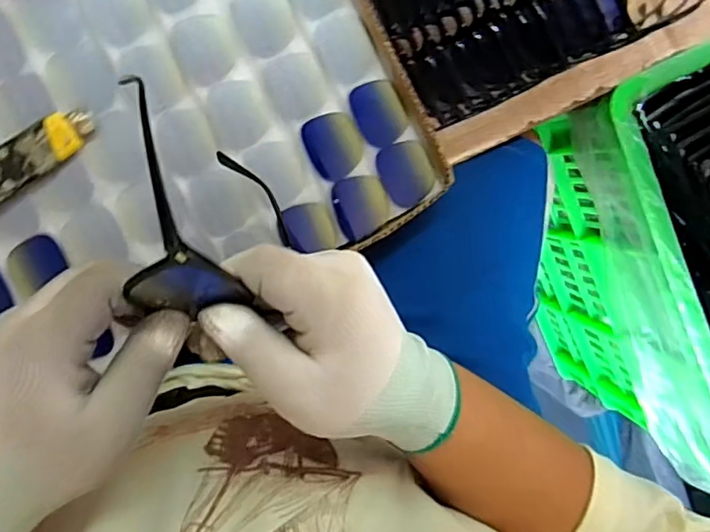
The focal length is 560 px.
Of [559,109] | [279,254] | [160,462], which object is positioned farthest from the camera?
[559,109]

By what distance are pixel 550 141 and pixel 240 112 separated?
1.341 ft

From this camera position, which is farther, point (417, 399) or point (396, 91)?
point (396, 91)

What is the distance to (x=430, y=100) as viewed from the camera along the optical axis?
452 millimetres

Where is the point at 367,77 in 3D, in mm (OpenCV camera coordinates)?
(8, -148, 426)

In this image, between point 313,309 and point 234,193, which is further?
point 234,193

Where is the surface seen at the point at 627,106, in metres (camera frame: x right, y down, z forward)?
(0.243, -0.146, 0.519)

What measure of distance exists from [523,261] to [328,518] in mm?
284

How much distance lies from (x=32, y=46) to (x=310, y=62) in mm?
206

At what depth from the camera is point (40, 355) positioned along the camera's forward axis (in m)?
0.226

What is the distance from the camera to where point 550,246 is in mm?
828

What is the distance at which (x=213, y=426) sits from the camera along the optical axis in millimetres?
350

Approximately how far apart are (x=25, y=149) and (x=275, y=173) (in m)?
0.181

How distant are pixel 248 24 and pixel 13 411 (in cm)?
31.0

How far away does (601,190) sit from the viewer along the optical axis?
1.934ft

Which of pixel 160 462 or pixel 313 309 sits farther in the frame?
pixel 160 462

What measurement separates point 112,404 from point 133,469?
0.093m

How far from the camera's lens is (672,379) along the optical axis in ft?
2.043

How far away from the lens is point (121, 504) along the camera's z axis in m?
0.298

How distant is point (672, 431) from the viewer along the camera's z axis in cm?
63.4

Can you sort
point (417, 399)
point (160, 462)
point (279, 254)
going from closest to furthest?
point (279, 254)
point (417, 399)
point (160, 462)

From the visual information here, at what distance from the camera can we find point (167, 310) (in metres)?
0.255

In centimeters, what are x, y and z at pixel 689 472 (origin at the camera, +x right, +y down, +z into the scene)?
(35.9, 22.1, 67.0)
